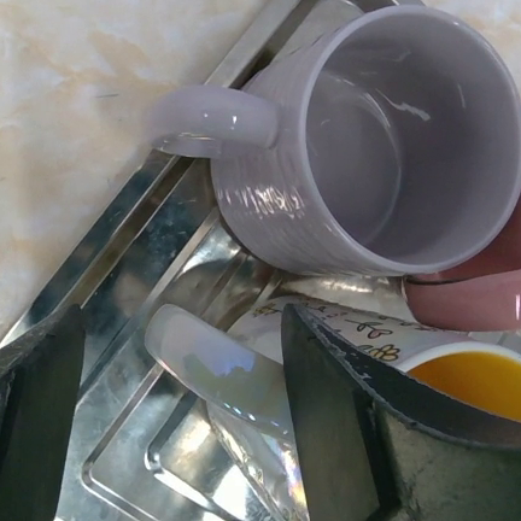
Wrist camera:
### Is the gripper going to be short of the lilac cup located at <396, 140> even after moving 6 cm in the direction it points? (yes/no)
Yes.

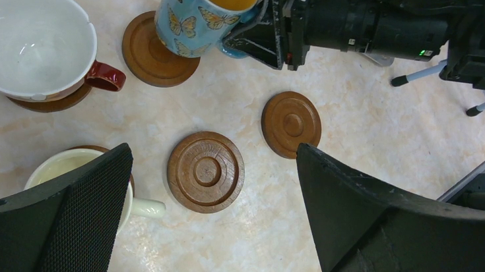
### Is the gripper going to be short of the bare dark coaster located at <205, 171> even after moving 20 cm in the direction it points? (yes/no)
No.

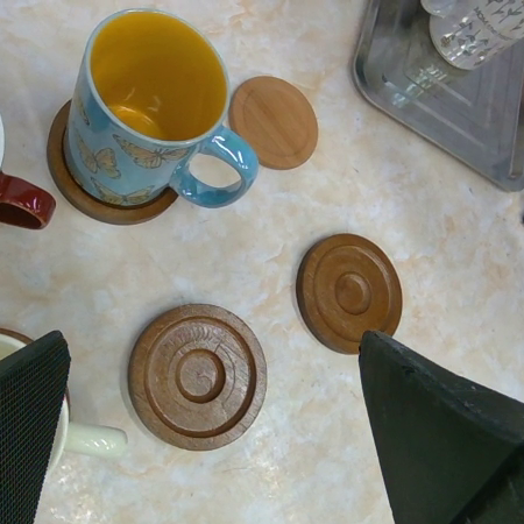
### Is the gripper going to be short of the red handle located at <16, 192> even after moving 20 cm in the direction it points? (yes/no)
No.

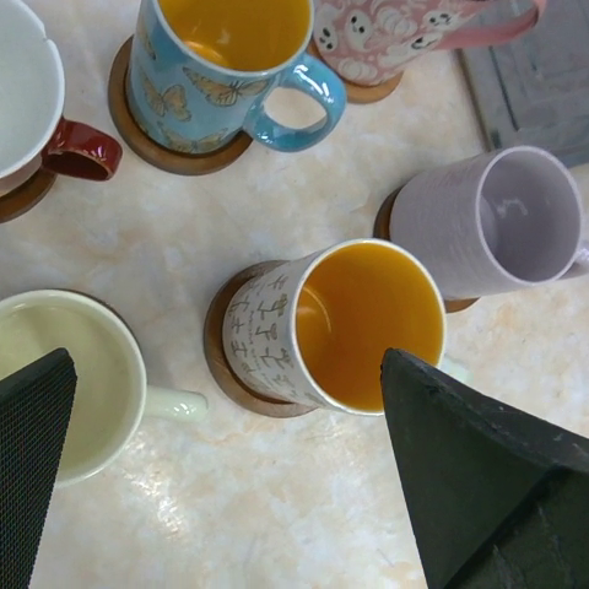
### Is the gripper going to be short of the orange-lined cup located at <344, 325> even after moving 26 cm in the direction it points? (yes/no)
No.

